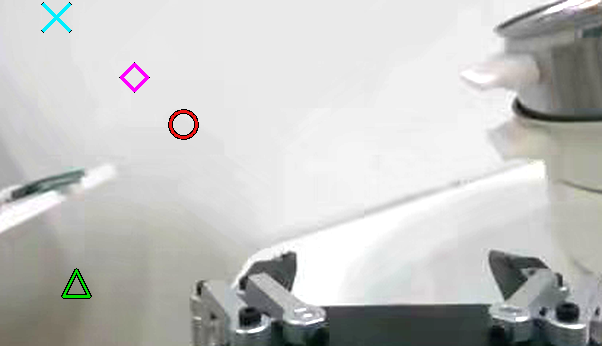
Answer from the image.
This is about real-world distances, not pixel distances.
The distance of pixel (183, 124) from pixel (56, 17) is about 25cm.
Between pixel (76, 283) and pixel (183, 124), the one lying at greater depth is pixel (76, 283).
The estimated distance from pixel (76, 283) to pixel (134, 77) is 39cm.
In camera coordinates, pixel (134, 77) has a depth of 77cm.
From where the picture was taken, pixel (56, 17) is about 77cm away.
